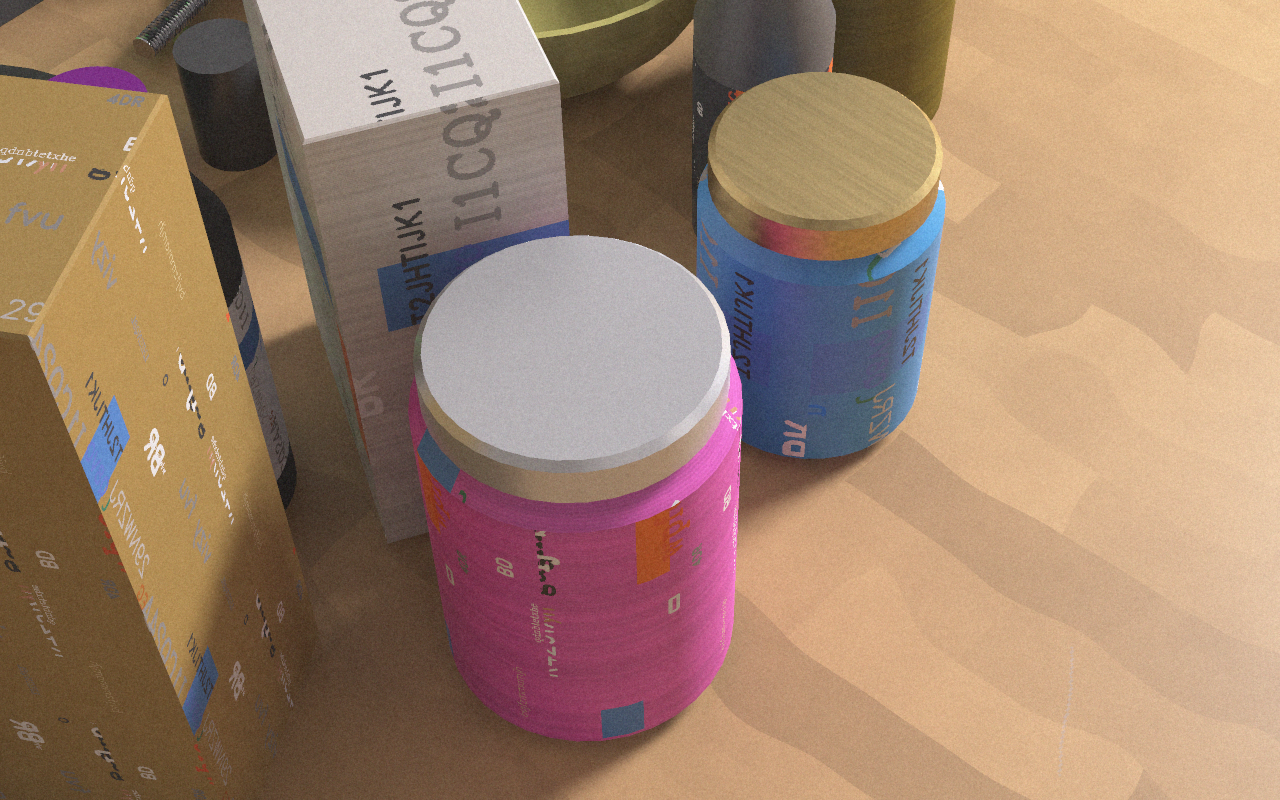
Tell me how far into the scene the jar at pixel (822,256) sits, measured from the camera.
47.8 cm
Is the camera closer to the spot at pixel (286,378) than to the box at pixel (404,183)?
No
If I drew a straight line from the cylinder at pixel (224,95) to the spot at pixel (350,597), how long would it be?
19.3 cm
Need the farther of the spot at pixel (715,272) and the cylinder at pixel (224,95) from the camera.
The cylinder at pixel (224,95)
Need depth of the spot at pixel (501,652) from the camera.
45.7 cm
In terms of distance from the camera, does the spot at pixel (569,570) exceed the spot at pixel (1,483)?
Yes
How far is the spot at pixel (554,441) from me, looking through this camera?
39.9 cm
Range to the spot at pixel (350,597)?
51.8 cm
